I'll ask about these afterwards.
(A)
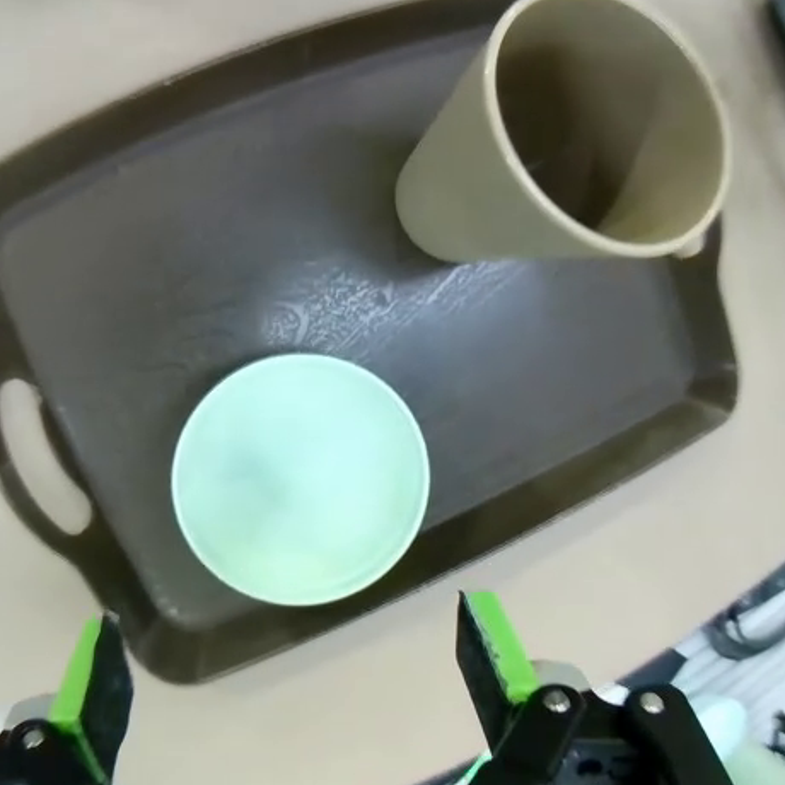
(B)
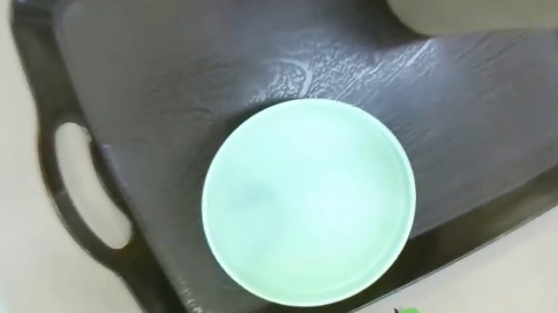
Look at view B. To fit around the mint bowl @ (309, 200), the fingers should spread 0.11 metres.
